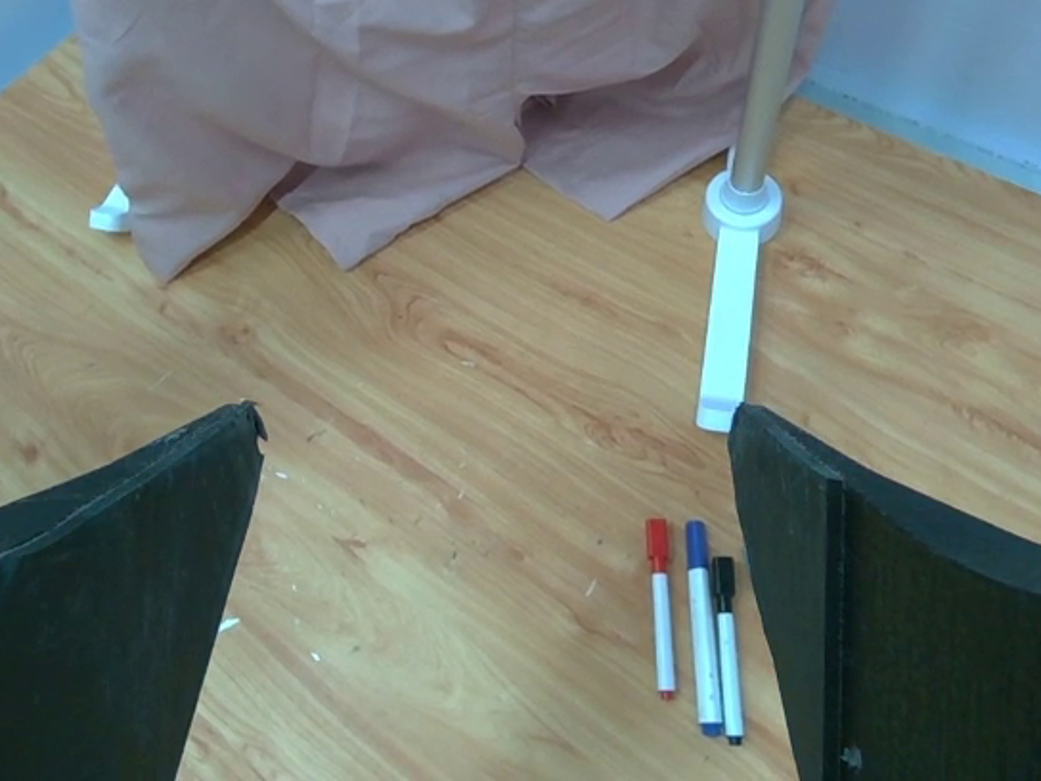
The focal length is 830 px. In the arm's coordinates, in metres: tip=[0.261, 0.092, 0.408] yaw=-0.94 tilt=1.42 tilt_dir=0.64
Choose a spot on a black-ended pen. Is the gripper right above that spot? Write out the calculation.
Black-ended pen: pixel (726, 617)
Spot straight below the gripper: (565, 699)
Error right in the picture ≈ 0.096 m
Error up in the picture ≈ 0.042 m
Picture right, in the arm's axes = (cos(yaw), sin(yaw)) = (cos(-0.94), sin(-0.94)) = (0.590, -0.808)
Picture up, in the arm's axes = (-sin(yaw), cos(yaw)) = (0.808, 0.590)
Move = error right × picture right + error up × picture up = 0.096 × (0.590, -0.808) + 0.042 × (0.808, 0.590) = (0.091, -0.053) m
Target = tip + move = (0.261, 0.092) + (0.091, -0.053) = (0.352, 0.039) m
Length of the move = √(0.091² + (-0.053)²) = 0.105 m
Lined up (within 0.02 m)? 0.105 ≥ 0.02, so no
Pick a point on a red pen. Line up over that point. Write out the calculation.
Red pen: pixel (657, 605)
Spot straight below the gripper: (565, 699)
Error right in the picture ≈ 0.057 m
Error up in the picture ≈ 0.050 m
Picture right, in the arm's axes = (cos(yaw), sin(yaw)) = (cos(-0.94), sin(-0.94)) = (0.590, -0.808)
Picture up, in the arm's axes = (-sin(yaw), cos(yaw)) = (0.808, 0.590)
Move = error right × picture right + error up × picture up = 0.057 × (0.590, -0.808) + 0.050 × (0.808, 0.590) = (0.074, -0.017) m
Target = tip + move = (0.261, 0.092) + (0.074, -0.017) = (0.335, 0.075) m
Length of the move = √(0.074² + (-0.017)²) = 0.076 m
Lined up before moving (within 0.02 m)? 0.076 ≥ 0.02, so no
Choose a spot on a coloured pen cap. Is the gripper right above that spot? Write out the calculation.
Coloured pen cap: pixel (657, 540)
Spot straight below the gripper: (565, 699)
Error right in the picture ≈ 0.059 m
Error up in the picture ≈ 0.089 m
Picture right, in the arm's axes = (cos(yaw), sin(yaw)) = (cos(-0.94), sin(-0.94)) = (0.590, -0.808)
Picture up, in the arm's axes = (-sin(yaw), cos(yaw)) = (0.808, 0.590)
Move = error right × picture right + error up × picture up = 0.059 × (0.590, -0.808) + 0.089 × (0.808, 0.590) = (0.107, 0.005) m
Target = tip + move = (0.261, 0.092) + (0.107, 0.005) = (0.368, 0.097) m
Length of the move = √(0.107² + 0.005²) = 0.107 m
Lined up (within 0.02 m)? 0.107 ≥ 0.02, so no
